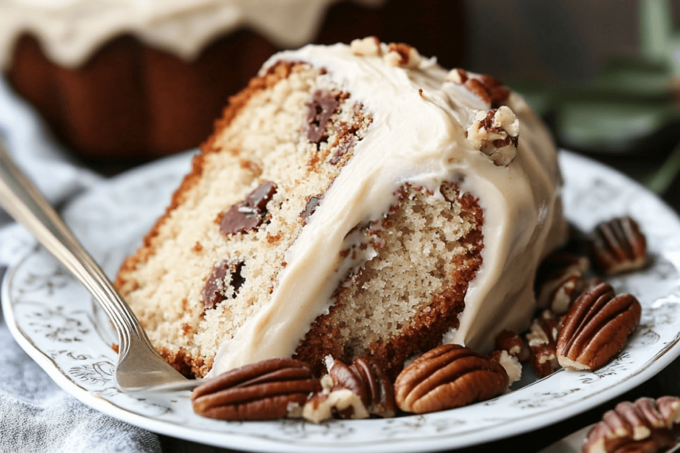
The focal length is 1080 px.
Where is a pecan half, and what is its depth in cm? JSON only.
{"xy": [256, 391], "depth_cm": 24.7}
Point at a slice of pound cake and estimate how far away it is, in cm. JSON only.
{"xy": [350, 218], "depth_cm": 26.4}
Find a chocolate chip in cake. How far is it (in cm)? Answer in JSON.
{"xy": [248, 210], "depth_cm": 29.5}
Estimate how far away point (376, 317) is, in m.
0.274
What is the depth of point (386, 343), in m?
0.275
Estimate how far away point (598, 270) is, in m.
0.322
